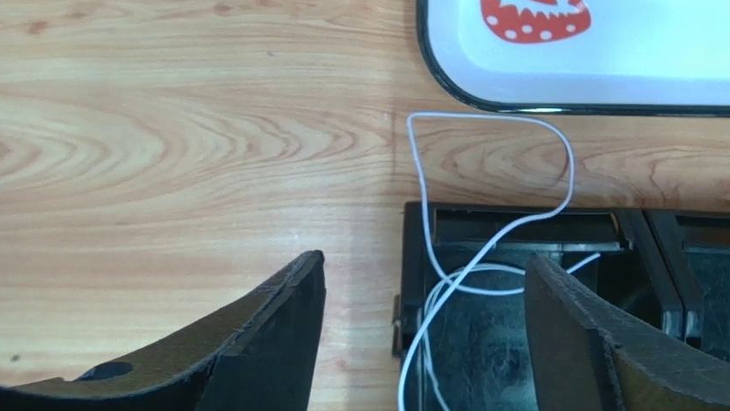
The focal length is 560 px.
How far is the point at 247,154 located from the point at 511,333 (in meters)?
0.17

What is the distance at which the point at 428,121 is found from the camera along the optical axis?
302 millimetres

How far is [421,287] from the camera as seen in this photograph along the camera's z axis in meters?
0.24

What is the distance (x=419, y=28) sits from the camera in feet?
0.92

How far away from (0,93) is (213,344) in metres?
0.29

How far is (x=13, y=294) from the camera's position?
1.066ft

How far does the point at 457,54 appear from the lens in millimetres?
289

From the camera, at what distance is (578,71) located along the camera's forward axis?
0.948 feet

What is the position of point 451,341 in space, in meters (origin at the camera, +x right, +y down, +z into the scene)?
(0.049, 0.076, 0.309)

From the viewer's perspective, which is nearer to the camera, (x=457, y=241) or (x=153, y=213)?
(x=457, y=241)

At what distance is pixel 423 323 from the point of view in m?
0.24

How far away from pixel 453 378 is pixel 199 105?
0.20 meters

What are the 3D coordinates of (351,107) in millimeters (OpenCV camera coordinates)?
(-7, -53, 304)

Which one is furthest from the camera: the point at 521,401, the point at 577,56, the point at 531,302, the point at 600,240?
the point at 521,401

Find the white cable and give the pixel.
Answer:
(453, 283)

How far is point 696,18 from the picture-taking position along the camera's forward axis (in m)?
0.28

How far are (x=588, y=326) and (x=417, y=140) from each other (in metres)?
0.22

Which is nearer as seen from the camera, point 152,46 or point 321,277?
point 321,277
